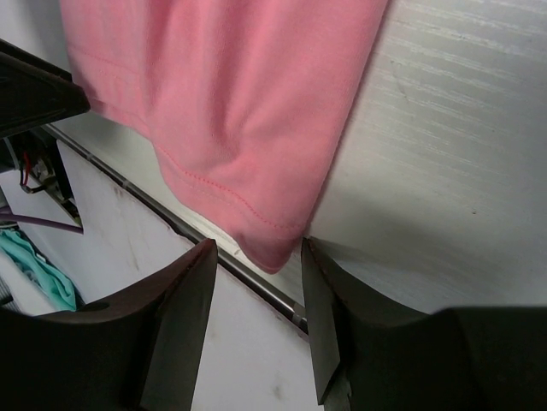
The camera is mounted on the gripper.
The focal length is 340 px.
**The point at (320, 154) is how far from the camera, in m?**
Somewhere near 0.118 m.

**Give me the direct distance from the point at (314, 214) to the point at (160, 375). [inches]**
The distance is about 3.2 in.

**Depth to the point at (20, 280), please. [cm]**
The camera is 63.3 cm from the point at (20, 280).

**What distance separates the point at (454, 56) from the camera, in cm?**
The point at (454, 56) sits about 8.4 cm away.

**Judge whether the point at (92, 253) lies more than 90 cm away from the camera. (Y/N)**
N.

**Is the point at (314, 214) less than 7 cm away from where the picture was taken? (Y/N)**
N.

